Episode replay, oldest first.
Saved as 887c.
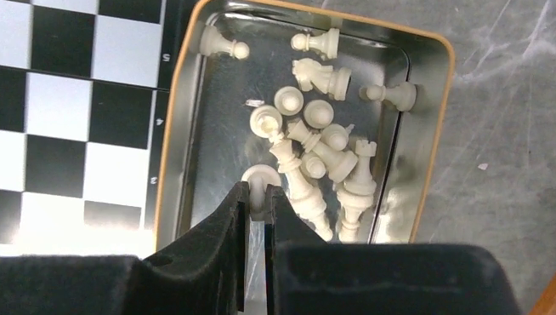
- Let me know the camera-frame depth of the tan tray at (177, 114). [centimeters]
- 17.3 centimeters
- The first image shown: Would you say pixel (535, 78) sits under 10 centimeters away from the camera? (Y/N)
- N
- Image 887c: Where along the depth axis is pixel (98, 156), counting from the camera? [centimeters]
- 19.4 centimeters
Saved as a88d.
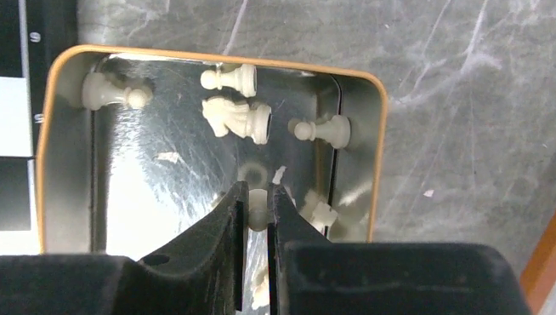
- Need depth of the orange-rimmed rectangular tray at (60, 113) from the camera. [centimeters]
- 12.7 centimeters
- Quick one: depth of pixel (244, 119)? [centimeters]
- 16.3 centimeters
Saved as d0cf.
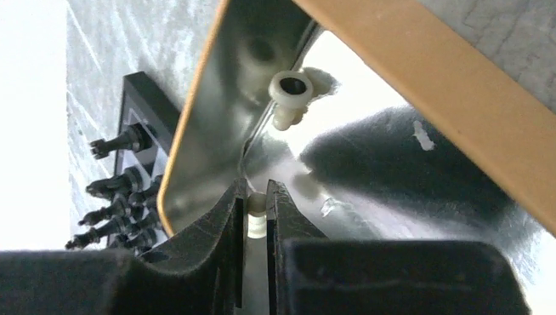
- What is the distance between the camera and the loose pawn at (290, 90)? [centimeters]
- 14.1 centimeters
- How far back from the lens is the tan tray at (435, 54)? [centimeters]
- 7.9 centimeters
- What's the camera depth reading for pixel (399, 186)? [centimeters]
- 12.6 centimeters
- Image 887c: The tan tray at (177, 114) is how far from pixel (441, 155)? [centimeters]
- 15.4 centimeters
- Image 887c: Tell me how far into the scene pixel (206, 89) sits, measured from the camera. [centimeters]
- 20.4 centimeters
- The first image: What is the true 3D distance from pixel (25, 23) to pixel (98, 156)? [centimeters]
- 7.4 centimeters
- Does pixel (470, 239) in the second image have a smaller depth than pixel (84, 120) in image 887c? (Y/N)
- N
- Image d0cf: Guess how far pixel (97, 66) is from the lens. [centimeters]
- 27.7 centimeters
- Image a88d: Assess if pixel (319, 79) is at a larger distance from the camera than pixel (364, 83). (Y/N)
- Y
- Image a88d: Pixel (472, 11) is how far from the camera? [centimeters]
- 18.7 centimeters
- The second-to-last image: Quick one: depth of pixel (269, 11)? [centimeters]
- 16.9 centimeters
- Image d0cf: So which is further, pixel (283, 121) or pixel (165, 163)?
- Pixel (165, 163)
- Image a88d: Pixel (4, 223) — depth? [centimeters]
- 15.4 centimeters
